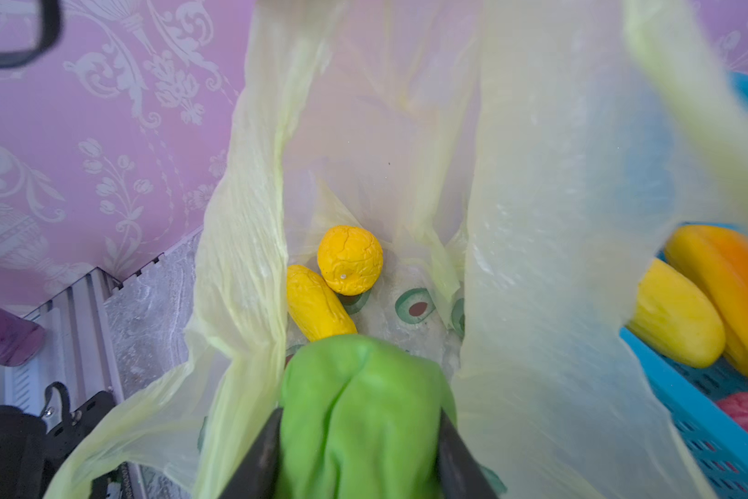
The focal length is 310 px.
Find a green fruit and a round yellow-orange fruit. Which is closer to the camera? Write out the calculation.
Green fruit: at (358, 432), depth ≈ 7.0 cm
Round yellow-orange fruit: at (350, 260), depth ≈ 30.6 cm
Comparison: 7.0 < 30.6
Closer: green fruit
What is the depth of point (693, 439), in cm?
16.5
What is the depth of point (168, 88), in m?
0.427
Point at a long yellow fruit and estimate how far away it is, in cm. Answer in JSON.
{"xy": [317, 303], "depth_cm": 30.6}
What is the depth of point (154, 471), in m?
0.294
